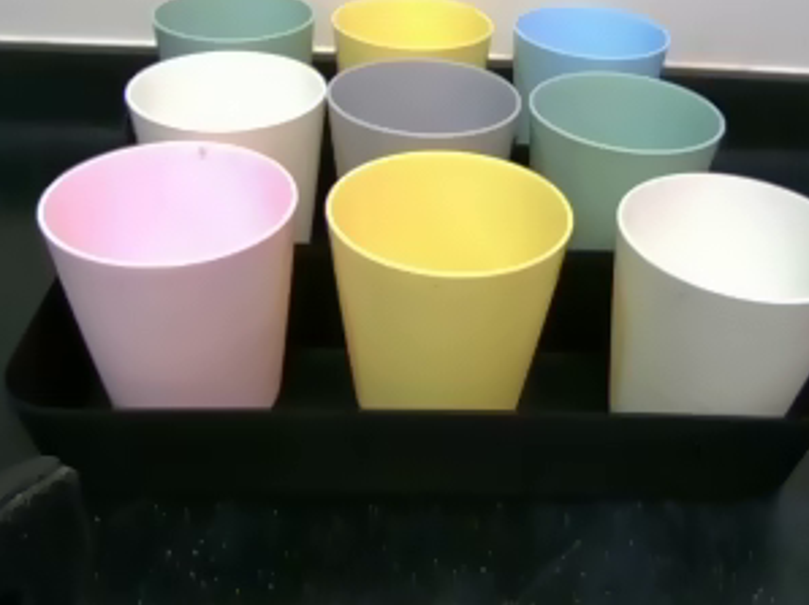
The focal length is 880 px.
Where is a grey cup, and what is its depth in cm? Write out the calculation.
Position in the image: (419, 112)
Opposite edges: (329, 121), (521, 102)
Apparent size = √((521 − 329)² + (121 − 102)²) = 193 px
Physical size ≈ 7.6 cm
Depth = focal length × physical size / apparent size = 880 × 7.6 / 193 = 34.7 cm
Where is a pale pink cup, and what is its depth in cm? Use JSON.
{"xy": [172, 272], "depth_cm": 23.6}
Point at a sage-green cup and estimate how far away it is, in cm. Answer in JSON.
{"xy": [625, 123], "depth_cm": 36.5}
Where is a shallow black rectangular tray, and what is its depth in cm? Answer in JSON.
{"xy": [419, 443], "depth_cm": 26.9}
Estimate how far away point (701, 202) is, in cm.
28.8
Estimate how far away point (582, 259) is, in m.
0.329
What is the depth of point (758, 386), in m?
0.263
